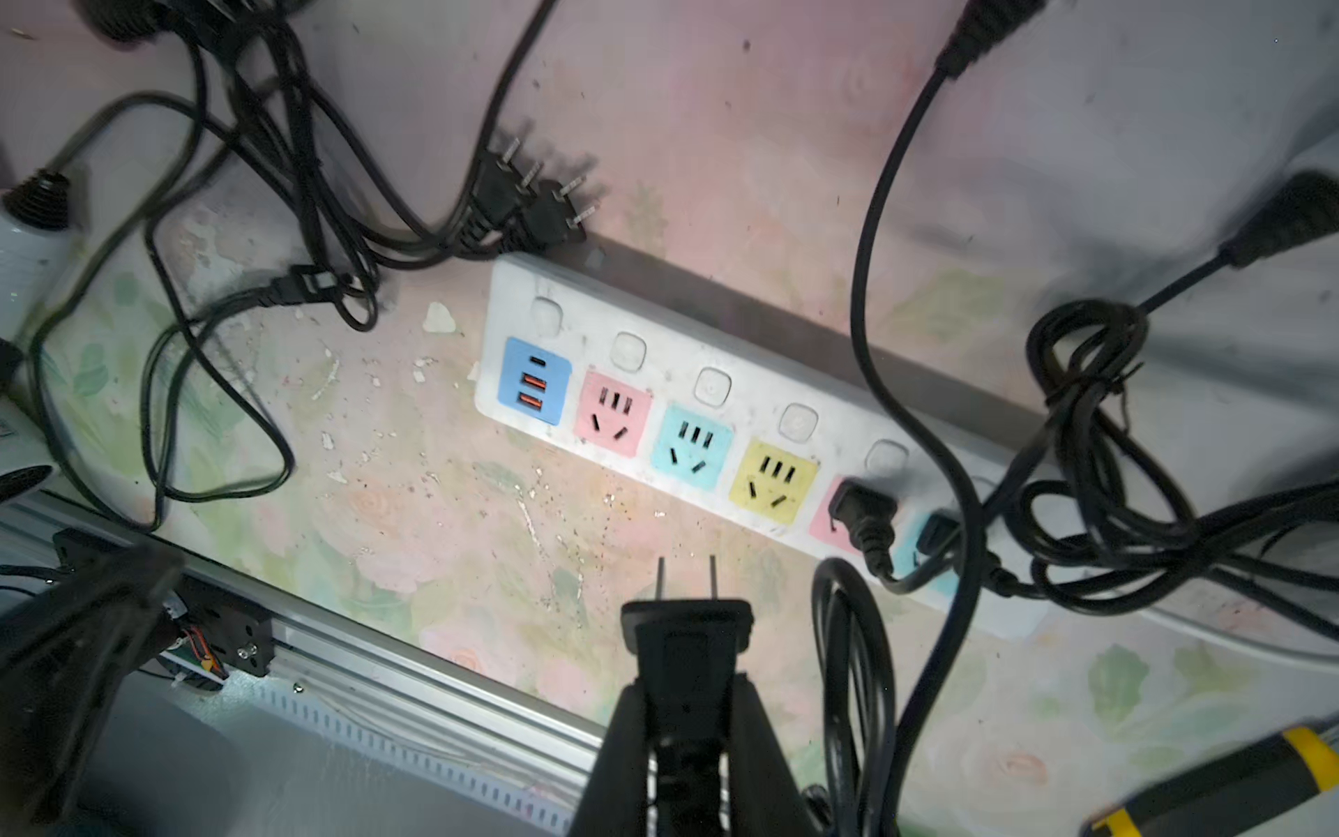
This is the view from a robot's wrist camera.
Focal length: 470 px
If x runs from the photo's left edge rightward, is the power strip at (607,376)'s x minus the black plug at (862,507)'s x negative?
Yes.

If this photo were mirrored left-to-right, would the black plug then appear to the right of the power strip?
No.

